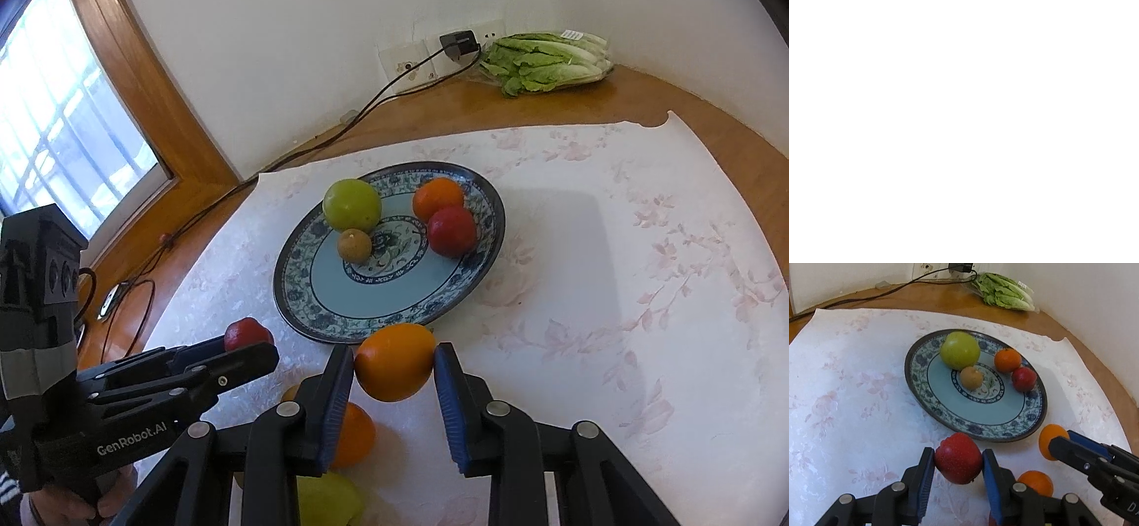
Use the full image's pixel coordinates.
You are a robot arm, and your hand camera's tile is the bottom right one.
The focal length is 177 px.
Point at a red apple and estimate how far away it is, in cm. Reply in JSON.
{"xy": [958, 459], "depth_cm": 10.2}
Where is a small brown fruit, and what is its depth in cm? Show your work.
Position in the image: (971, 377)
Edge pixels: (960, 371), (981, 385)
Apparent size = √((981 - 960)² + (385 - 371)²) = 25 px
True size ≈ 2.6 cm
Depth = focal length · true size / apparent size = 177 · 2.6 / 25 = 18.4 cm
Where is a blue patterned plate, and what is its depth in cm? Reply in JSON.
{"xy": [979, 410], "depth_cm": 18.2}
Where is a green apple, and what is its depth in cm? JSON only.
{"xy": [959, 350], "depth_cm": 18.0}
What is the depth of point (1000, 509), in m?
0.068
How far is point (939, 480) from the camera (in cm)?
13.6
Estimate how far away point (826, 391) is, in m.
0.150
